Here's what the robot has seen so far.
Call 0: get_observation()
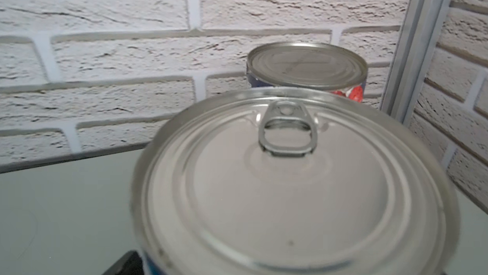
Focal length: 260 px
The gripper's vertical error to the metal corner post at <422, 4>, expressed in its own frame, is 5 cm up.
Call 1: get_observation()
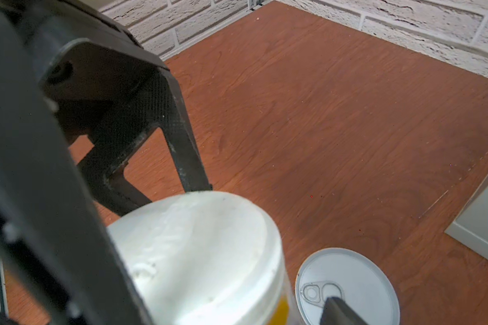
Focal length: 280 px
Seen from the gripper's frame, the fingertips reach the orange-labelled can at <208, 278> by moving 0 cm right, 4 cm up and 2 cm back.
